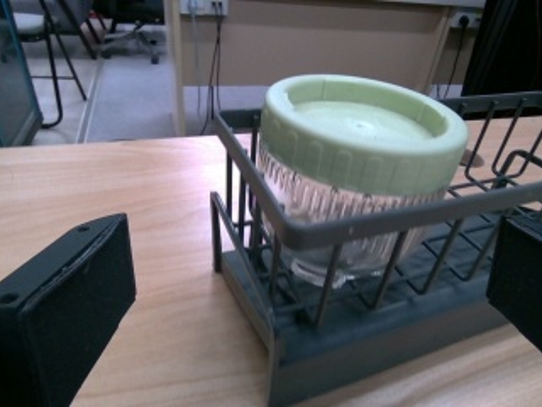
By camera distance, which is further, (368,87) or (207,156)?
(207,156)

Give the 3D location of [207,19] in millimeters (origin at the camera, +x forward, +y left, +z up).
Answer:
(1343, 232, 672)

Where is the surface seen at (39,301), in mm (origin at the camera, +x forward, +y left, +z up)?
(58, 37, -15)

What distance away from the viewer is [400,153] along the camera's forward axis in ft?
0.38

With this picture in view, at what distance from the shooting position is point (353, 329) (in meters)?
0.15

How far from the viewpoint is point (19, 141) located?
1.44 m

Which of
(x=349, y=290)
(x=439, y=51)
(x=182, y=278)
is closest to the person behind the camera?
(x=349, y=290)

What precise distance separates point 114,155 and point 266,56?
50.40 inches

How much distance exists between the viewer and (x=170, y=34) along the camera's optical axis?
149.2 cm

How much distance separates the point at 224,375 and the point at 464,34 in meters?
1.94

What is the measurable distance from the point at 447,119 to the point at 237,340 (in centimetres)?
14.1

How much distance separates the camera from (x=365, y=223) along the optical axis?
10.9 cm

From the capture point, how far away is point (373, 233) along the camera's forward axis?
112mm

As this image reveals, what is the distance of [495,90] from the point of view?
4.485 ft

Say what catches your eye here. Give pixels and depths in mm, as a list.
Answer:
- rack [358,340]: 154 mm
- jar [361,161]: 117 mm

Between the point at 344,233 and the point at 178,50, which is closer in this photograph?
the point at 344,233

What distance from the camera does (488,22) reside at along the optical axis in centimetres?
127.3

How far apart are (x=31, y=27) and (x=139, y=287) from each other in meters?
1.88
